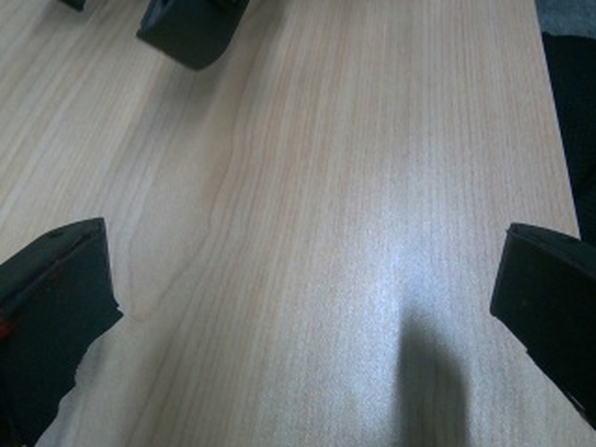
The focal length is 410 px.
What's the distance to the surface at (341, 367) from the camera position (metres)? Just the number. 0.108
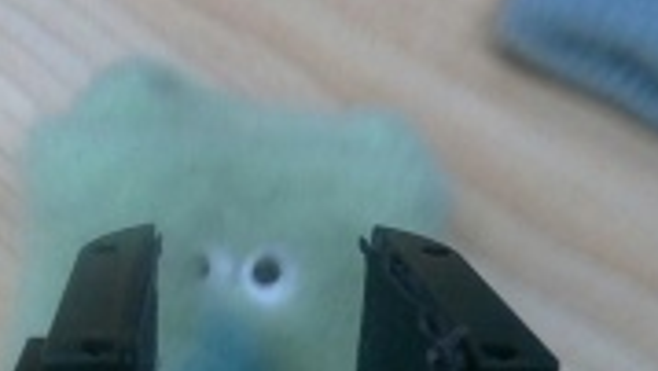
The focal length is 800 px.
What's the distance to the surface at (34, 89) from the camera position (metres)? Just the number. 0.156
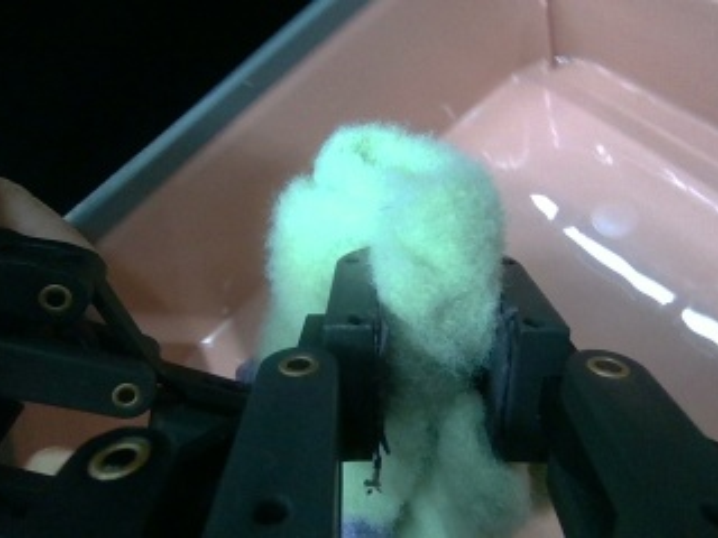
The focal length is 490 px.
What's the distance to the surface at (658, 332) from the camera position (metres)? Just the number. 0.160
